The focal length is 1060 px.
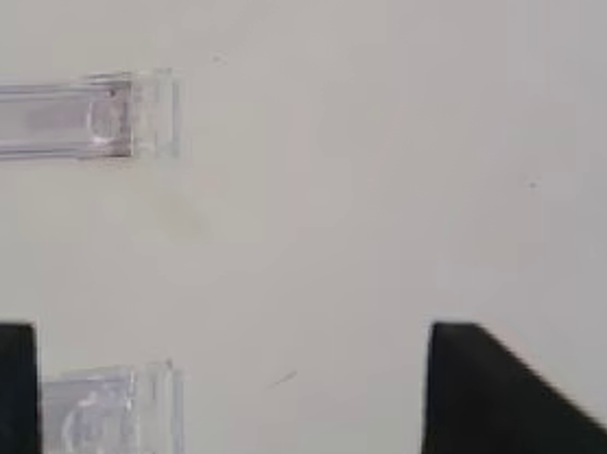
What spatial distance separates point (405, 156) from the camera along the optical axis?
1.308 ft

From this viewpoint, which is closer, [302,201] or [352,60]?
[302,201]

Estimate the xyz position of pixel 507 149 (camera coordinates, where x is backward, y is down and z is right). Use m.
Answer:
(-0.401, -0.029, 0.076)

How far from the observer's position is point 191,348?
0.351 m

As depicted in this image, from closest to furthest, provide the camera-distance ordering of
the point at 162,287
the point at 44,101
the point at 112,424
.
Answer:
the point at 112,424
the point at 162,287
the point at 44,101

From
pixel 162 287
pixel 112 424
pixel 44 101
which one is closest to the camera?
pixel 112 424

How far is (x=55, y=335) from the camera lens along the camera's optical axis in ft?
1.154

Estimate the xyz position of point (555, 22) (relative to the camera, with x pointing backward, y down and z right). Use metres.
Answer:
(-0.438, -0.083, 0.102)

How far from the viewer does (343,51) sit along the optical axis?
0.427 meters

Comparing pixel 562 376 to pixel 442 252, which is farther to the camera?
pixel 442 252

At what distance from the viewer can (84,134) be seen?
0.398m

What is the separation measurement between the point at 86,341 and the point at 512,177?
0.538 ft

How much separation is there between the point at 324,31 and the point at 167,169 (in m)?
0.093

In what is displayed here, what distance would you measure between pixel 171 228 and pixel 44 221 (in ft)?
0.149

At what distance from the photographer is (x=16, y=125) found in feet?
1.312

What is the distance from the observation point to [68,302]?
35.9 centimetres

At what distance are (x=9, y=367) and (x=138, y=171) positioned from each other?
29.0 cm

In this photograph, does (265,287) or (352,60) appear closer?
(265,287)

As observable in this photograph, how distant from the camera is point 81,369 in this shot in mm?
345

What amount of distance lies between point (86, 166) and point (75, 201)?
0.016 m

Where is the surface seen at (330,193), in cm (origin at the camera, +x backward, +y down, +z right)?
(-38.8, -1.2, 1.0)

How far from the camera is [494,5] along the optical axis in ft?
1.453

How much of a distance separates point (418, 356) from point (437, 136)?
9.2cm
